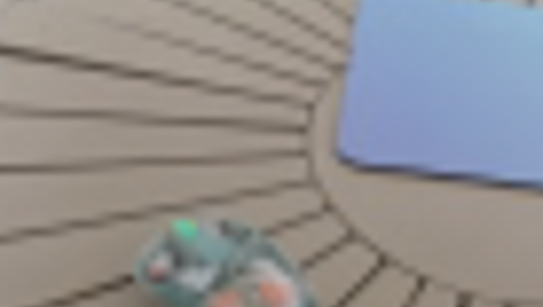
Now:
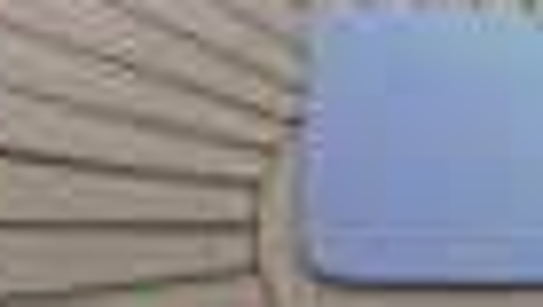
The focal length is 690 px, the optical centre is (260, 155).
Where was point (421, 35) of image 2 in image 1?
[438, 16]
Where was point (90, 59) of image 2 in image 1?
[198, 15]
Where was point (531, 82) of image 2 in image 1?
[513, 55]
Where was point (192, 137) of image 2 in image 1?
[270, 73]
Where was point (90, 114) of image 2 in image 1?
[199, 53]
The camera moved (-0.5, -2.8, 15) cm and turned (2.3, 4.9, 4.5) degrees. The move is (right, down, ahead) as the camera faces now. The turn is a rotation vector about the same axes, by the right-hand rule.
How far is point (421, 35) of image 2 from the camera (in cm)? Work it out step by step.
In image 1: (438, 16)
Lens distortion: too large to triangulate
Depth by eye ≈ 38.3 cm
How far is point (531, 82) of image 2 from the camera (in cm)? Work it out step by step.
In image 1: (513, 55)
Lens distortion: too large to triangulate
Depth by eye ≈ 34.8 cm
